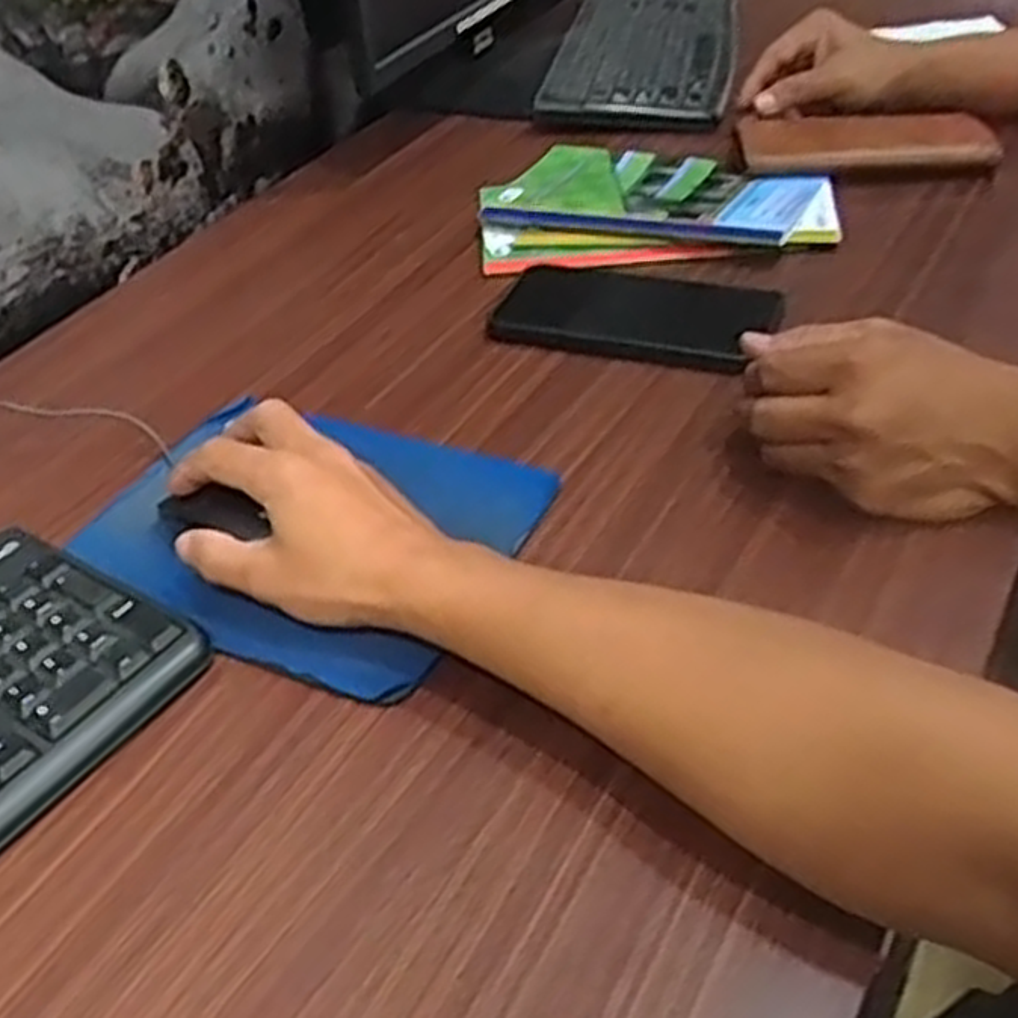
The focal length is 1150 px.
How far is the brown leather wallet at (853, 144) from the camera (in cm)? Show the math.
Edges: (738, 144), (1001, 144)
Real span ≈ 19.0 cm
Apparent span = 1001 - 738 = 263 px
Distance = focal length * real span / apparent span = 1150 * 19.0 / 263 = 83.1 cm
